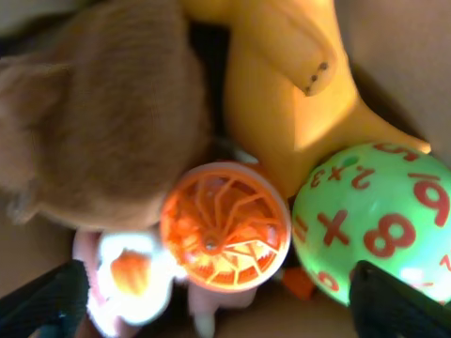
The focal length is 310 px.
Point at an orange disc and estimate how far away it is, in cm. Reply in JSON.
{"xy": [225, 215], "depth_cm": 10.5}
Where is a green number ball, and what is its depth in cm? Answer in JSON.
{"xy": [385, 209], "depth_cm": 9.3}
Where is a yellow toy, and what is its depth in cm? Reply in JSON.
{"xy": [300, 116], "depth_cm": 10.6}
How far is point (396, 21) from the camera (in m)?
0.108
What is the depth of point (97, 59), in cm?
9.5
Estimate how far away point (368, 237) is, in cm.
9.3
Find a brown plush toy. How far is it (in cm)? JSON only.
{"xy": [72, 120], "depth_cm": 9.8}
